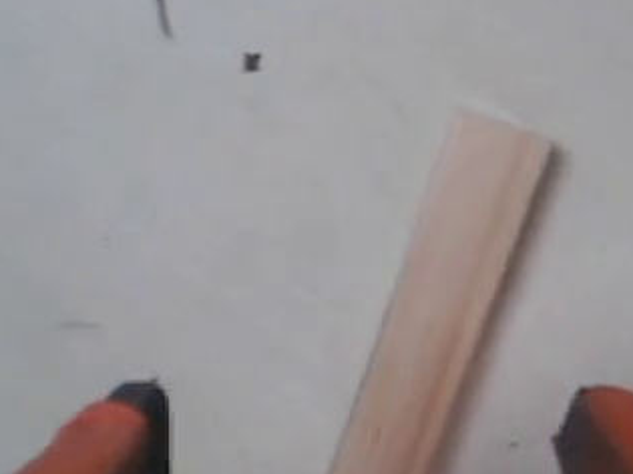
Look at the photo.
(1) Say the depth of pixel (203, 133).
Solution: 18.8 cm.
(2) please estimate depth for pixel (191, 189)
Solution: 19.1 cm.
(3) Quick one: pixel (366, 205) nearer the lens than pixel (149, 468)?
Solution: No.
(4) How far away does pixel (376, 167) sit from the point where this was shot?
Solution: 18.7 cm.
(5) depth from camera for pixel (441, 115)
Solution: 18.3 cm.
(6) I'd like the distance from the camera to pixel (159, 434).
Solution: 11.0 cm.
